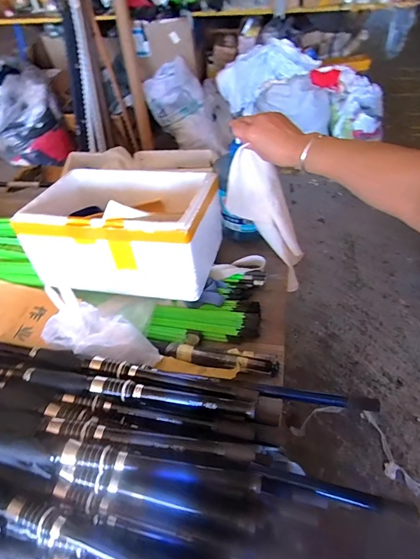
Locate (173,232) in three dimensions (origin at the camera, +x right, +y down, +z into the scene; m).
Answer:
(-0.057, -0.073, 0.533)

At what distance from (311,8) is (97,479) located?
2281 mm

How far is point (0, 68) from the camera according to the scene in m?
2.027

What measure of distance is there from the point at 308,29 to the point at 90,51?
130.1cm

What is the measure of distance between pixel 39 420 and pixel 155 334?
245 millimetres

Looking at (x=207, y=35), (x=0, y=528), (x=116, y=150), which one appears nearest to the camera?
(x=0, y=528)

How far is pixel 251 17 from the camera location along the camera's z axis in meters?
1.896

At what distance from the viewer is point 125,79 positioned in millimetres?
2099

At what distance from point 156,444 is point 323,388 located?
1116 mm

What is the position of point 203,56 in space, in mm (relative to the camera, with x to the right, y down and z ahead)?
(-38, -1345, 2047)

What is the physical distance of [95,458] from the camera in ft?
1.321

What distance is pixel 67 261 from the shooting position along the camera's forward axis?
2.058 feet

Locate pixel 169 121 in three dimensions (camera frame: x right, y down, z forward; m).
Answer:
(-0.250, -0.986, 2.115)

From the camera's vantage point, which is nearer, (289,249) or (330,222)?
(289,249)

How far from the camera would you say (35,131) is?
7.018 ft

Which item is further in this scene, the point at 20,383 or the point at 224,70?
the point at 224,70

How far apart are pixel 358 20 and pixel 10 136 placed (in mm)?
2134

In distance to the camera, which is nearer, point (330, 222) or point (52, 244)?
point (52, 244)

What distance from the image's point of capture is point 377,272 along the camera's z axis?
163.3 centimetres

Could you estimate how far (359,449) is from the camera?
1.212m

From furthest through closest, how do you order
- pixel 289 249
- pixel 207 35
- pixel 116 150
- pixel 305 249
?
pixel 207 35 > pixel 305 249 > pixel 116 150 > pixel 289 249

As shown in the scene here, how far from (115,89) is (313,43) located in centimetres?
126.5

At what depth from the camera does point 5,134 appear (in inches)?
81.61
